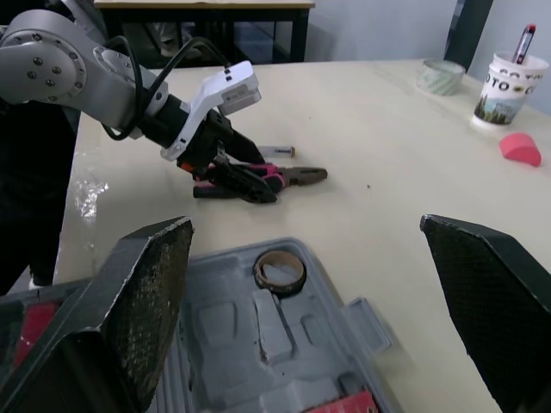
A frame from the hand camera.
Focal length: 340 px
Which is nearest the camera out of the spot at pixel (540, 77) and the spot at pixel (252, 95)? The spot at pixel (252, 95).
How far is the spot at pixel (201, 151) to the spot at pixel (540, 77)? Approx. 0.493 m.
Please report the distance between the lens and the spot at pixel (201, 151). Approx. 0.328 m.
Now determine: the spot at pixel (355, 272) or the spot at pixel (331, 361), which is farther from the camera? The spot at pixel (355, 272).
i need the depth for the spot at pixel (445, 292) Approx. 0.089 m.
